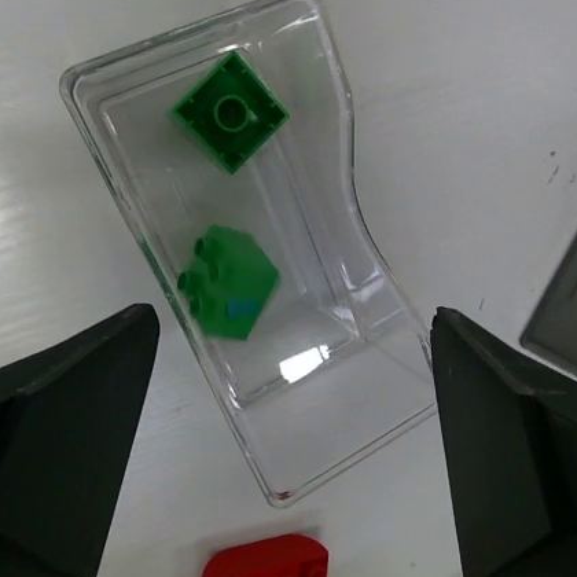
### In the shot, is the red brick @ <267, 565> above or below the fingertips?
below

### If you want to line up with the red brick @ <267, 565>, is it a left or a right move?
left

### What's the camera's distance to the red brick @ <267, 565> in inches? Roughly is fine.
10 inches

